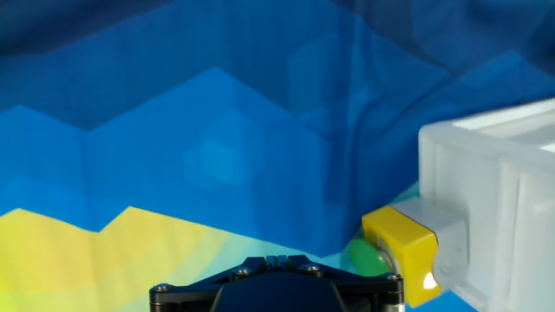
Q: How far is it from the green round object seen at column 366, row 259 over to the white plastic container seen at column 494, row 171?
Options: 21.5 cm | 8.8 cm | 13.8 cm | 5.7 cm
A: 13.8 cm
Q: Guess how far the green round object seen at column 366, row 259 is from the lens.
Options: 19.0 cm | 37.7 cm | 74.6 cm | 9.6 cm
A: 37.7 cm
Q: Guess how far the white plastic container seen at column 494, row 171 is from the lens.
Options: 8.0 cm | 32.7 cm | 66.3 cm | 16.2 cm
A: 32.7 cm
